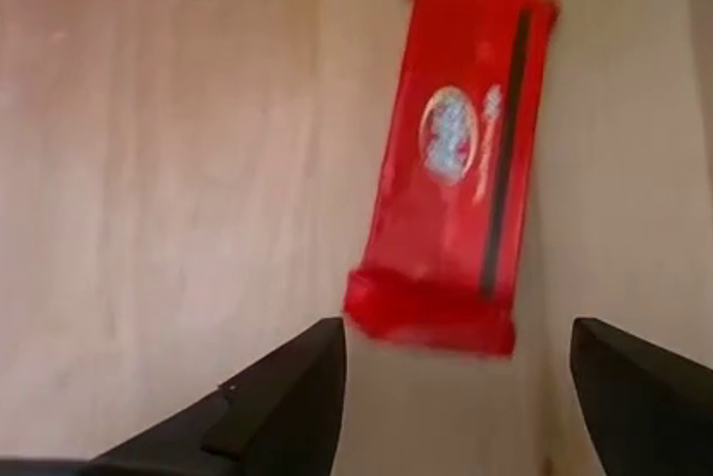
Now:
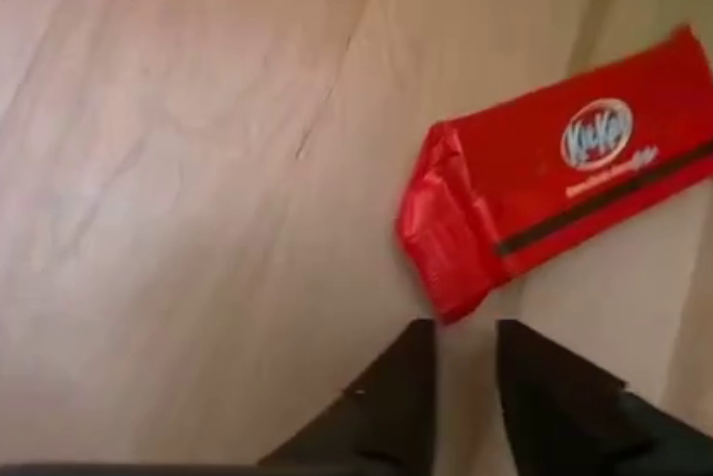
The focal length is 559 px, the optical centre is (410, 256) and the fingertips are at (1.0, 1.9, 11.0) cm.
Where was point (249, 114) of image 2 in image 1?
[265, 151]
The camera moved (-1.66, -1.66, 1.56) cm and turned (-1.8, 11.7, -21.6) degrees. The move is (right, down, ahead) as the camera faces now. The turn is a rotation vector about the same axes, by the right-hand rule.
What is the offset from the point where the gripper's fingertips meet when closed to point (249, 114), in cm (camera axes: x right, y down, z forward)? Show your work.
In image 1: (265, 151)
Lens distortion: small
Corrected for the turn = (265, 151) rotated by (1.8, -11.7, 21.6) degrees = (194, 53)
Disparity in y = 53 - 114 = -61 px
Pixels from centre = 53 - 256 = -203 px
Depth = (focal length · move down - pixels from centre · move ahead) / disparity = (559 · (-1.66) - (-203) · 1.56) / (-61) = (-927.94 - (-316.68)) / (-61) = -611.26 / (-61) = 10.0 cm
Right of the camera = (x - centre x) · depth / focal length = (249 - 410) · 10.0 / 559 = -2.9 cm
Down from the camera = (y - centre y) · depth / focal length = (114 - 256) · 10.0 / 559 = -2.5 cm
Offset = (right, down, depth) - fingertips = (-2.9, -2.5, 10.0) - (1.0, 1.9, 11.0) = (-3.9, -4.4, -1.0) cm
Between the fingers? no
